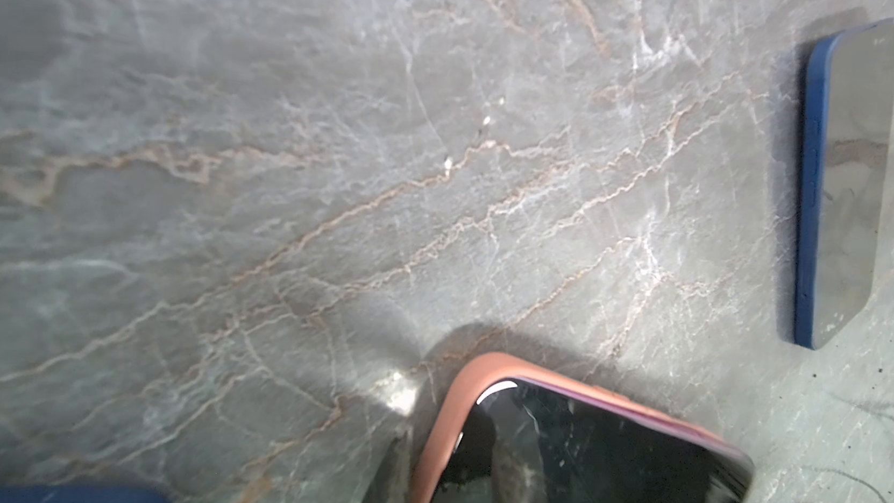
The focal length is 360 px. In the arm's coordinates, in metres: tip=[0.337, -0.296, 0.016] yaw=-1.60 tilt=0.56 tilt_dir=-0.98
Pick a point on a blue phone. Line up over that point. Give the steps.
Blue phone: at (852, 65)
Where the gripper would land: (445, 454)
Error right in the picture: about 0.201 m
Error up in the picture: about 0.115 m
Picture right, in the arm's axes = (cos(yaw), sin(yaw)) = (cos(-1.60), sin(-1.60)) = (-0.029, -1.000)
Picture up, in the arm's axes = (-sin(yaw), cos(yaw)) = (1.000, -0.029)
Move = error right * picture right + error up * picture up = 0.201 * (-0.029, -1.000) + 0.115 * (1.000, -0.029) = (0.109, -0.204) m
Target = tip + move = (0.337, -0.296) + (0.109, -0.204) = (0.446, -0.500) m
Length of the move = sqrt(0.109^2 + (-0.204)^2) = 0.231 m
Already lined up (within 0.02 m)? 0.231 >= 0.02, so no
